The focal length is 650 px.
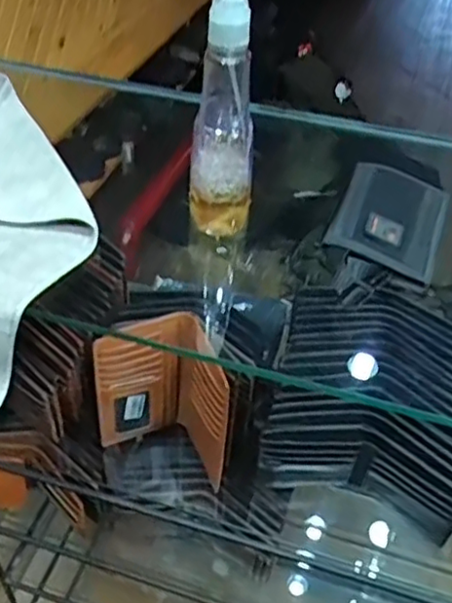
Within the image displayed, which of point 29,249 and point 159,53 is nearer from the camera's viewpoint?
point 29,249

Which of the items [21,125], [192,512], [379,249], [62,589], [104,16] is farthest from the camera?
[104,16]

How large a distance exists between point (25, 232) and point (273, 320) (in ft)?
1.333

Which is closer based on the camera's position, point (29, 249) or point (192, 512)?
point (29, 249)

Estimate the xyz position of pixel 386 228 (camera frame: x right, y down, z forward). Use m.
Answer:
(0.129, -0.058, 0.535)

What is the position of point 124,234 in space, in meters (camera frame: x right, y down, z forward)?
(-0.348, -0.229, 2.230)

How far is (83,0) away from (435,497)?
1.840 meters

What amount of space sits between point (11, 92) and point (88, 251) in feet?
0.926

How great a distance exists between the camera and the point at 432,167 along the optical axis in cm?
227.0

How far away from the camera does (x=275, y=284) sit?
925 mm

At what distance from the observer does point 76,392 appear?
74.2 centimetres

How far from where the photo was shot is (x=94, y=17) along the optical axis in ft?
6.708

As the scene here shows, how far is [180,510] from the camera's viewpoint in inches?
32.39

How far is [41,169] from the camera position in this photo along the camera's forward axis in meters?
0.609

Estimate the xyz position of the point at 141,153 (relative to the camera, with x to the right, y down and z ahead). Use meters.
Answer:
(-0.275, -0.481, 2.142)

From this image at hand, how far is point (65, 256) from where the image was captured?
0.533 m

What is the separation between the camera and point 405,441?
67.2 centimetres

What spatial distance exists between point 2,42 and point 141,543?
143.0 centimetres

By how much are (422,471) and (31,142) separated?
50.8cm

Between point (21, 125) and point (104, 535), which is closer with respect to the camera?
point (21, 125)

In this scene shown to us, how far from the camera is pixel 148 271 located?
2.041 meters

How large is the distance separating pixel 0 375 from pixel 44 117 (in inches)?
67.37

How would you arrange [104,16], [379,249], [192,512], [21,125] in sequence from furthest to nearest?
[104,16], [192,512], [21,125], [379,249]
